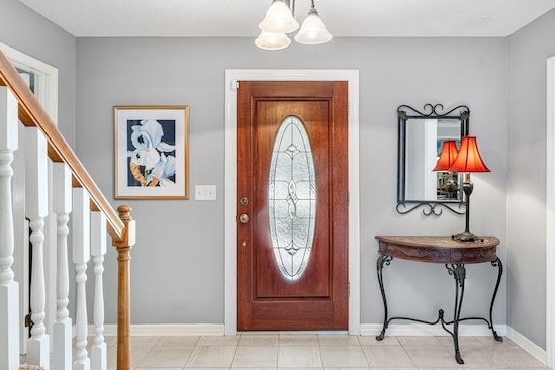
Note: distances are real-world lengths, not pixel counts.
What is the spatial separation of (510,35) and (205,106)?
2.49m

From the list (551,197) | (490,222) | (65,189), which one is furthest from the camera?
(490,222)

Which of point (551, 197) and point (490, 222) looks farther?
point (490, 222)

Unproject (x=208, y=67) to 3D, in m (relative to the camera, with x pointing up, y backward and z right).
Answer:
(0.94, -3.47, -0.55)

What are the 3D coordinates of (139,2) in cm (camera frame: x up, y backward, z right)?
(119, -284, -90)

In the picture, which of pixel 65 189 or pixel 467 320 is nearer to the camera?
pixel 65 189

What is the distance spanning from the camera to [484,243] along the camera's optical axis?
3.00 meters

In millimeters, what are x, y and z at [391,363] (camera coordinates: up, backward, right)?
(-1215, -2886, 779)

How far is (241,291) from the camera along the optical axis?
344 cm

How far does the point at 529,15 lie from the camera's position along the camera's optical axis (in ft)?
9.65

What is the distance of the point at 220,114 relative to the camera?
346cm

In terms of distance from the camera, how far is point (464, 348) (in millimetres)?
3134

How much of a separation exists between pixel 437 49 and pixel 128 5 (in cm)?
233

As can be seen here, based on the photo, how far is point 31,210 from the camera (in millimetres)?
1350

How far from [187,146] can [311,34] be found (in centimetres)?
161

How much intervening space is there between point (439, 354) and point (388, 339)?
0.42m

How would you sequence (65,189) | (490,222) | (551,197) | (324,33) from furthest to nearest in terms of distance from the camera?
1. (490,222)
2. (551,197)
3. (324,33)
4. (65,189)

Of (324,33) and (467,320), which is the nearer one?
(324,33)

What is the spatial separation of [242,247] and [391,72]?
185cm

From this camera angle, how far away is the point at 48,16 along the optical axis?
10.1 ft

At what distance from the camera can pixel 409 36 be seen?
3.41 meters

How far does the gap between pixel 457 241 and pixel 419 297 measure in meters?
0.62

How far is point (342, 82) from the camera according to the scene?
3.42 meters
